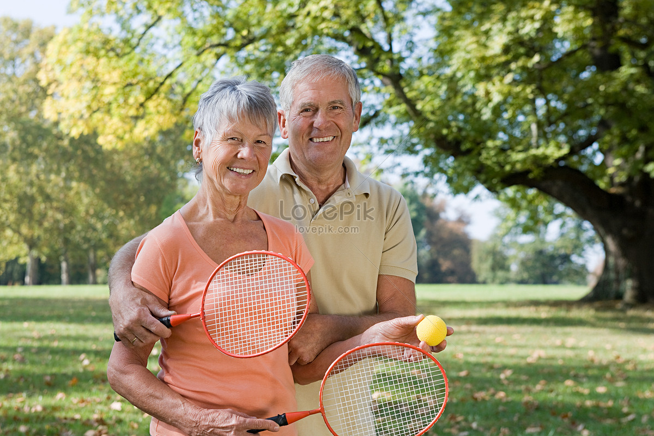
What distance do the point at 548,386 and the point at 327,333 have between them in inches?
229

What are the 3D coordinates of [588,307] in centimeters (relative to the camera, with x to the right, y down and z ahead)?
(751, 256, 1612)

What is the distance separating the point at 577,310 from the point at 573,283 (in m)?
34.6

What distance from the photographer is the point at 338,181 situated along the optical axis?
8.33 feet

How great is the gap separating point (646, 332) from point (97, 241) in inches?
1167

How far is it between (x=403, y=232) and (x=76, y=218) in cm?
3290

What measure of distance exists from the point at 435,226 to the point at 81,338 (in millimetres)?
31262

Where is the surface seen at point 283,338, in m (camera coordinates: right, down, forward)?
(-0.15, 0.42, 1.97)

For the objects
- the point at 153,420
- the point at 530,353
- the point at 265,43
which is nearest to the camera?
the point at 153,420

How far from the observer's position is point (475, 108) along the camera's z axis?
41.9 feet

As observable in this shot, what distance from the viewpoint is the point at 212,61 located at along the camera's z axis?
12898 millimetres

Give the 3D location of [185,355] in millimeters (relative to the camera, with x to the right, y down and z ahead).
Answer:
(-477, 464, 1892)

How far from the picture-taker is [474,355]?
8.83 meters

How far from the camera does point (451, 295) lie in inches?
911

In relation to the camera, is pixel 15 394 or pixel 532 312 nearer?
pixel 15 394

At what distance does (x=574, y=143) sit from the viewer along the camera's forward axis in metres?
16.8

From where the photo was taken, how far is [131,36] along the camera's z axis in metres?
13.5

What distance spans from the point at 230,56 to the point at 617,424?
1019 cm

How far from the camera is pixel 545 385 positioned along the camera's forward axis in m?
7.06

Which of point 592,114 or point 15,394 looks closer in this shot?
point 15,394

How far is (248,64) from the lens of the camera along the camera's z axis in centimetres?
1145

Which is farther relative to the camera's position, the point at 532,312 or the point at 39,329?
the point at 532,312

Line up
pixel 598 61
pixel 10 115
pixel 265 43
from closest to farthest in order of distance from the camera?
pixel 265 43
pixel 598 61
pixel 10 115
